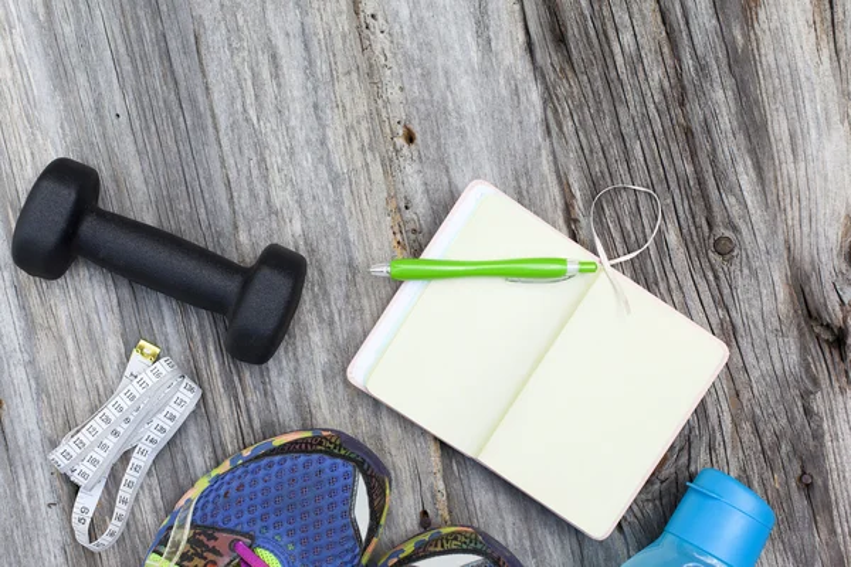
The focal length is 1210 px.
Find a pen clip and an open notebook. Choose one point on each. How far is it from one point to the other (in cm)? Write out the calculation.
Pen clip: pixel (539, 279), depth: about 74.3 cm
Open notebook: pixel (539, 366), depth: about 74.0 cm
Difference across the image: about 5.3 cm
Depth difference = 74.3 - 74.0 = 0.3 cm
Total distance = sqrt(difference across the image^2 + depth difference^2) = sqrt(5.3^2 + 0.3^2) = 5.3 cm
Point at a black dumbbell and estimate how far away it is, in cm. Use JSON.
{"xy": [156, 260], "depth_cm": 70.4}
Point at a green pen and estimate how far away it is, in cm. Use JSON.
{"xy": [485, 270], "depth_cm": 73.8}
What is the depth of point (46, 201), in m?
0.69
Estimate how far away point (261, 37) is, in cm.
77.0
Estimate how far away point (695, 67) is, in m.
0.78
